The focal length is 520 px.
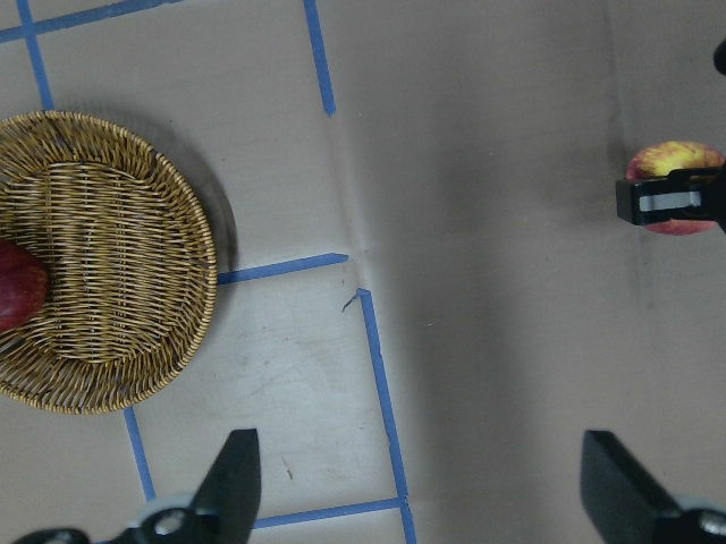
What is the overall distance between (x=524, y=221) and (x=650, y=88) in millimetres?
147

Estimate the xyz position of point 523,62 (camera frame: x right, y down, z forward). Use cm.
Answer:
(12.7, -17.1, 42.9)

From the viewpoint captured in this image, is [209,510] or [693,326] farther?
[693,326]

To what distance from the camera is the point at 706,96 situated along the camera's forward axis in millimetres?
430

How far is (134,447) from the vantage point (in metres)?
0.479

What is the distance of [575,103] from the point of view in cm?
43.2

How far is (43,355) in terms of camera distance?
0.462 metres

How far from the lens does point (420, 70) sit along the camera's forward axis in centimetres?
43.2

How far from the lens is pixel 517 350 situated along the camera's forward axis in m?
0.459

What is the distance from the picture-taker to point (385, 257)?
452mm

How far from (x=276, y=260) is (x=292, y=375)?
104 mm

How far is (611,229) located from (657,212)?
120 mm

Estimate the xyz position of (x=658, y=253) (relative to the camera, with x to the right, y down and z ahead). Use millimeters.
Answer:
(247, -15, 446)

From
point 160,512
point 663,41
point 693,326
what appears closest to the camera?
point 160,512

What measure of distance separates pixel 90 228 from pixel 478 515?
1.406 ft

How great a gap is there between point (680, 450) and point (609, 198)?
0.236 m

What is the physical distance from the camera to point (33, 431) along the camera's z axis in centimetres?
48.0

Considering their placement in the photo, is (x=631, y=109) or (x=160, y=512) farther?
(x=631, y=109)

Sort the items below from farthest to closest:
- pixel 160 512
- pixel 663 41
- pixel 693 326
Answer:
pixel 693 326
pixel 663 41
pixel 160 512

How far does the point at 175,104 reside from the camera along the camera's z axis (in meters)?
0.441

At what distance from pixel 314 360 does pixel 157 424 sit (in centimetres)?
15.7

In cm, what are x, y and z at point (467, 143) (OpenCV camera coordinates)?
(8.3, -10.7, 43.8)

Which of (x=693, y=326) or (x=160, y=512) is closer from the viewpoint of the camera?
(x=160, y=512)
